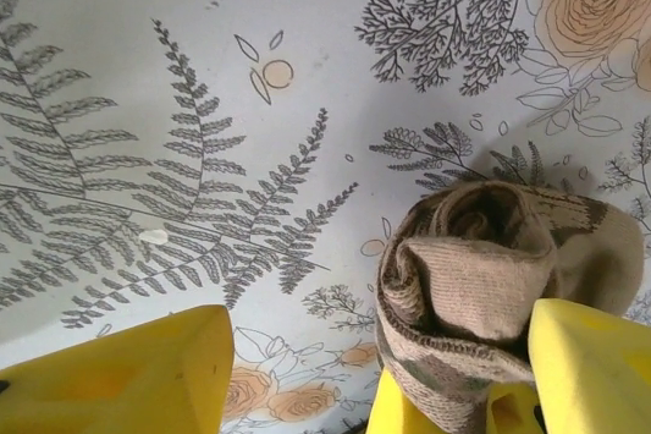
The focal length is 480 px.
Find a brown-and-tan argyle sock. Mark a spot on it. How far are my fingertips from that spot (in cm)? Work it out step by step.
Where the fingertips would meet: at (382, 326), depth ≈ 9.4 cm
Brown-and-tan argyle sock: at (484, 248), depth ≈ 10.8 cm
Ahead = object depth − fingertip depth = 10.8 − 9.4 = 1.4 cm
Right of the fingertips ≈ 2.4 cm
Down from the fingertips ≈ -1.2 cm
Distance = √(ahead² + right² + down²) = √(1.4² + 2.4² + (-1.2)²) = 3.0 cm
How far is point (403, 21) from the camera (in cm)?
11.5
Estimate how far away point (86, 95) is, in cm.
10.2
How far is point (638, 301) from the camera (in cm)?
25.9
